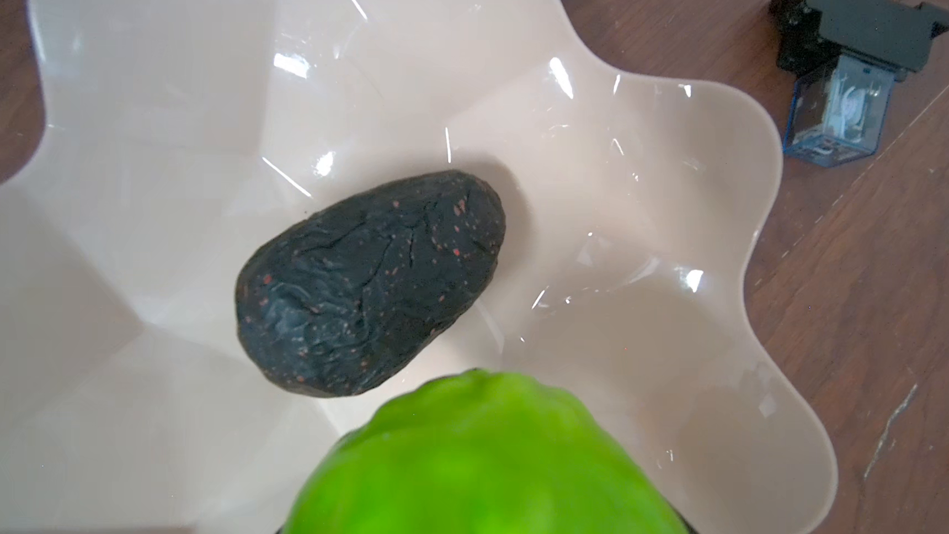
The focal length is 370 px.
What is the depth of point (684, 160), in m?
0.121
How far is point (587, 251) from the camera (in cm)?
14.6
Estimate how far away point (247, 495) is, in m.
0.140
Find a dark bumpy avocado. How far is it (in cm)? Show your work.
Location: (358, 285)
Edges: (253, 360), (499, 197)
Span in the image = sqrt((499 - 253)**2 + (360 - 197)**2) = 295 px
Real span ~ 9.0 cm
Depth = focal length * real span / span in the image = 370 * 9.0 / 295 = 11.3 cm
